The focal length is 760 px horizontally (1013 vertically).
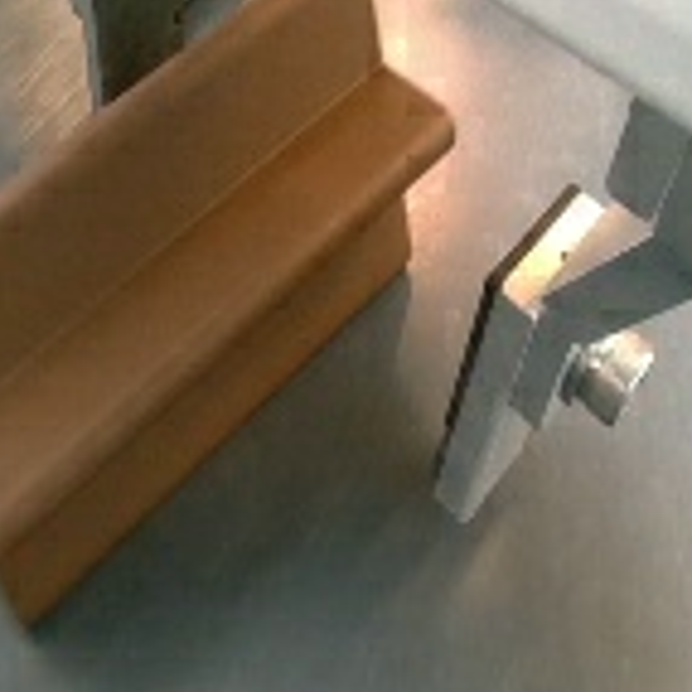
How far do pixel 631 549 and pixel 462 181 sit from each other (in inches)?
3.08

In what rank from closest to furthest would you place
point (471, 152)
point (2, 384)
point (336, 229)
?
point (2, 384) → point (336, 229) → point (471, 152)

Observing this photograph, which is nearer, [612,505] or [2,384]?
[2,384]

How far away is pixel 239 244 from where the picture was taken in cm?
13.2

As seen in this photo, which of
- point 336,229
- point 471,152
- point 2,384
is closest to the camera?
point 2,384

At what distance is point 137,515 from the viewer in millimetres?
129

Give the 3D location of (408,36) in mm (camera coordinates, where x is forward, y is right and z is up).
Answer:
(219, 17, 64)

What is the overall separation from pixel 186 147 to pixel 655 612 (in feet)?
0.32

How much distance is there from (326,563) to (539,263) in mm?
54

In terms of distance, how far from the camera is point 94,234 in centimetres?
12.2

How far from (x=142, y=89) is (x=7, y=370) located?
0.04m

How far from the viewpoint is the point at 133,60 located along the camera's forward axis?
15.3cm

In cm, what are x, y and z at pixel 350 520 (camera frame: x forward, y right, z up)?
(14.0, 0.1, -2.4)

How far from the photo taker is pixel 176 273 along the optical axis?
128mm

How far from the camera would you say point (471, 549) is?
5.41 inches

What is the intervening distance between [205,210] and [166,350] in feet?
0.08

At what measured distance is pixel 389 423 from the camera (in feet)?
0.50

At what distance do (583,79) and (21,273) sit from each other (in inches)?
5.85

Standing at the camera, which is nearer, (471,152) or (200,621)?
(200,621)

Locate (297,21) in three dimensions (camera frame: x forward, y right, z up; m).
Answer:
(0.141, -0.009, 0.044)

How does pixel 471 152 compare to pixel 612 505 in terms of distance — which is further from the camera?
pixel 471 152

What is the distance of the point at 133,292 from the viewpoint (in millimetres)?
126

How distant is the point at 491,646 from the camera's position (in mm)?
128
